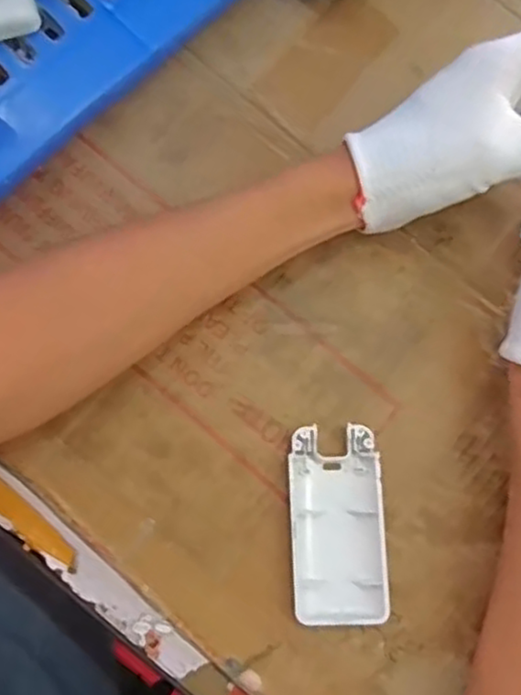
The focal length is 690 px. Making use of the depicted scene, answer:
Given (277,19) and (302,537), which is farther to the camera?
(277,19)

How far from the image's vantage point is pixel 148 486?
35.6 cm

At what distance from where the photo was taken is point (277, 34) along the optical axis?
1.302 feet

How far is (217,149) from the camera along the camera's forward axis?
1.263ft

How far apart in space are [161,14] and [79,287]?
163 millimetres

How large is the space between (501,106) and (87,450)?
0.855 feet

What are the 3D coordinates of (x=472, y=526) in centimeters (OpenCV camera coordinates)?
(10.9, 9.3, 36.8)

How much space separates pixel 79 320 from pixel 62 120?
0.116m

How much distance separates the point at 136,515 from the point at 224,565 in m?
0.052

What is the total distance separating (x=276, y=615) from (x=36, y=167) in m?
0.265

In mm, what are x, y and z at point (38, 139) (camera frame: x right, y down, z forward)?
(-116, -107, 352)

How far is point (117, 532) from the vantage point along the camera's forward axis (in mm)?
350

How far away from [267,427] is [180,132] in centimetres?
17.0

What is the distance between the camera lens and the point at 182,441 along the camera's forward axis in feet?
1.184

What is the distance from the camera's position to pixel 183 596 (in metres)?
0.351

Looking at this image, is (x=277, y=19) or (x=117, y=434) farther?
(x=277, y=19)

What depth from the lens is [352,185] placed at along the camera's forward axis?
332 millimetres

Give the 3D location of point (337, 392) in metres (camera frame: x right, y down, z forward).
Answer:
(0.040, 0.024, 0.372)

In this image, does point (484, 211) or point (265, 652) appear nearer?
point (265, 652)

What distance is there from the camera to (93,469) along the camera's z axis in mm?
357

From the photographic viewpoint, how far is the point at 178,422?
0.363 meters
